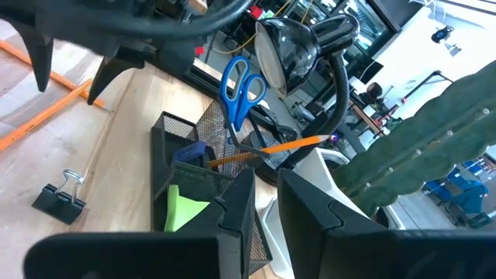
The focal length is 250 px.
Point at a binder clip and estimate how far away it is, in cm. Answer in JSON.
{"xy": [60, 204], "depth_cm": 20.0}
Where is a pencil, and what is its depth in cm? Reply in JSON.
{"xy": [314, 139], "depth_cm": 30.1}
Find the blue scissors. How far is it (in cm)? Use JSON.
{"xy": [238, 104], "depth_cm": 35.1}
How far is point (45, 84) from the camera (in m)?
0.233
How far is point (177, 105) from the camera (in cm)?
45.2
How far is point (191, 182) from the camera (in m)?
0.288
